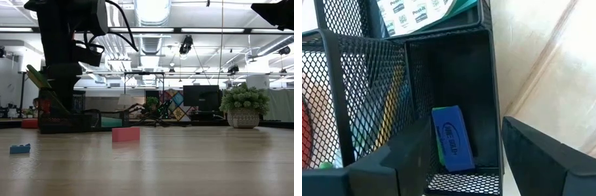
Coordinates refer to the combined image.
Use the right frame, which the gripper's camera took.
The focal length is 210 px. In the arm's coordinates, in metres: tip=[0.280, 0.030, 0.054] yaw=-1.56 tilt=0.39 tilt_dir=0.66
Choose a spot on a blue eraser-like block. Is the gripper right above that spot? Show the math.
Blue eraser-like block: at (453, 139)
Going straight down, the gripper lands at: (477, 110)
Error right in the image: about -0.017 m
Error up in the image: about -0.021 m
Image right, in the arm's axes = (cos(yaw), sin(yaw)) = (cos(-1.56), sin(-1.56)) = (0.011, -1.000)
Image up, in the arm's axes = (-sin(yaw), cos(yaw)) = (1.000, 0.011)
Move = error right * image right + error up * image up = -0.017 * (0.011, -1.000) + (-0.021) * (1.000, 0.011) = (-0.021, 0.017) m
Goal = tip + move = (0.280, 0.030) + (-0.021, 0.017) = (0.259, 0.047) m
Distance to move = sqrt((-0.021)^2 + 0.017^2) = 0.027 m
Lined up (within 0.02 m)? 0.027 >= 0.02, so no
